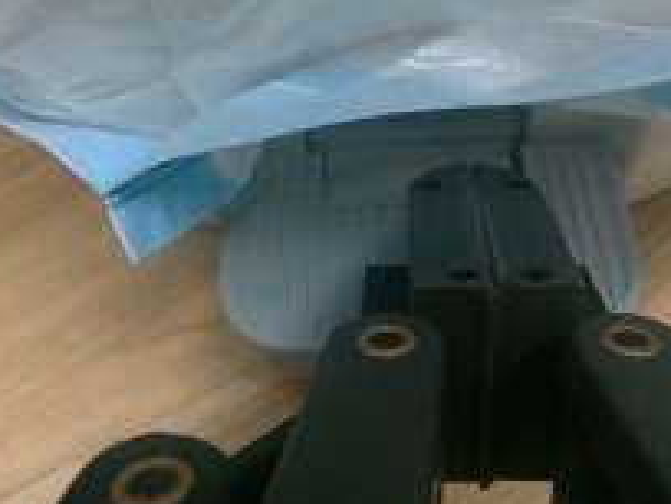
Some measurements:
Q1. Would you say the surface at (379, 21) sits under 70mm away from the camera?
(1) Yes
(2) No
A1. 2

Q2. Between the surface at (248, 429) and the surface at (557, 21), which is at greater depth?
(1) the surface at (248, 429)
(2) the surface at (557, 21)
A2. 1

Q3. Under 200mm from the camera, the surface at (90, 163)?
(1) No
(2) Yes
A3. 2

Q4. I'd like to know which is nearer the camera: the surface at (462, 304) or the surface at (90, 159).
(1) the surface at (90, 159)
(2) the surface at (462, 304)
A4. 2

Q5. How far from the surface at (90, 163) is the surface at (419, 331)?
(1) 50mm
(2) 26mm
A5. 1

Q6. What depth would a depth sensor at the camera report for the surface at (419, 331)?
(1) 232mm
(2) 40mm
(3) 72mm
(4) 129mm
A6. 3

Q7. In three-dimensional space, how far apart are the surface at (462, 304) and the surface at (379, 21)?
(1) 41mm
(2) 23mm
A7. 1

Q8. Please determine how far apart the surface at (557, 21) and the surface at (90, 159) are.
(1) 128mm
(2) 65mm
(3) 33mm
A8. 2

